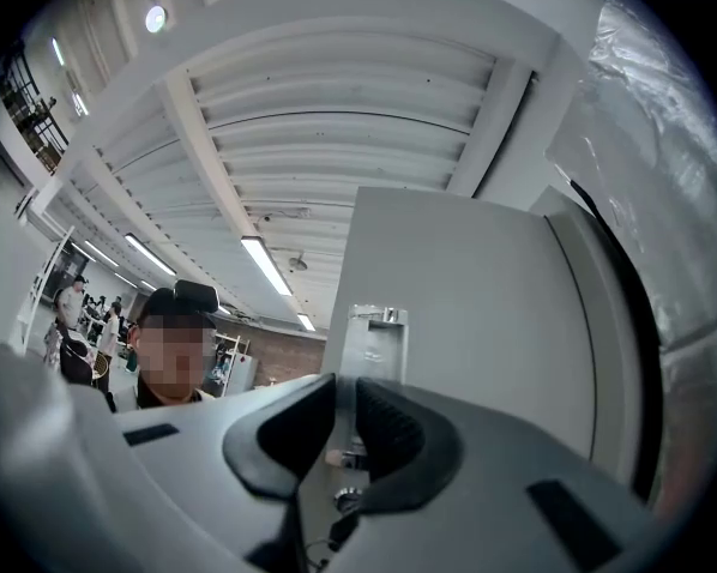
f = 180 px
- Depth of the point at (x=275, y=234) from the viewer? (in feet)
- approx. 6.3ft
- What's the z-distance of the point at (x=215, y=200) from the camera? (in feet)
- approx. 4.2ft
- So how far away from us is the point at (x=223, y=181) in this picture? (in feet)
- approx. 4.0ft
